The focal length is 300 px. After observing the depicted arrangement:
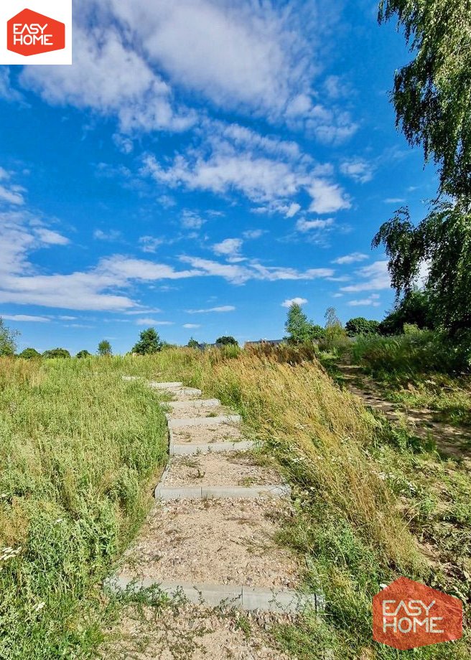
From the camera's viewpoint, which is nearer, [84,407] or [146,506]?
[146,506]

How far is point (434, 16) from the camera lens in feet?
20.9

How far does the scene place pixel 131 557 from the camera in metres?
2.31

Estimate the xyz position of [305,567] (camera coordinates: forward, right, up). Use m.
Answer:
(2.19, 0.51, -1.73)

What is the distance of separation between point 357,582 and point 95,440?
134 inches

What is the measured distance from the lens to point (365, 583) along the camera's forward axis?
2023mm

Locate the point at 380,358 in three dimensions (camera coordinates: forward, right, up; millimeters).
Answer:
(8992, 4330, -849)

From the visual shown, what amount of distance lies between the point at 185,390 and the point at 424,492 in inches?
216

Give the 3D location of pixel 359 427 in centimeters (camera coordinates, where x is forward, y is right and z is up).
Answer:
(447, 184, -146)

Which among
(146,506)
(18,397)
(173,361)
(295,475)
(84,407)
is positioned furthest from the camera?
(173,361)

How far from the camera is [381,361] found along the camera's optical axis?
8875 millimetres

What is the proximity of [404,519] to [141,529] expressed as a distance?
240 centimetres

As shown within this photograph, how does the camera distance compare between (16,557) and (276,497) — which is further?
(276,497)

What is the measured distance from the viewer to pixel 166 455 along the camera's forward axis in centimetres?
408

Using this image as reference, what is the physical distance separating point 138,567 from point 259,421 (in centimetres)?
299

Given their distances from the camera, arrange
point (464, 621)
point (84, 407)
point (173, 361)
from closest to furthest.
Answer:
point (464, 621) < point (84, 407) < point (173, 361)

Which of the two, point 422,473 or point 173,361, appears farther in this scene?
point 173,361

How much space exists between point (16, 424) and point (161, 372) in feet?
18.3

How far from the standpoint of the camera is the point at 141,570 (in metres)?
2.20

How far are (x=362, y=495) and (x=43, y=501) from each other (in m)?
2.81

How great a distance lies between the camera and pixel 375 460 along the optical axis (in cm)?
371

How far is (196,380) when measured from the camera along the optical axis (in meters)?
8.27

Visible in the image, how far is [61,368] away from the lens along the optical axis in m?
10.8
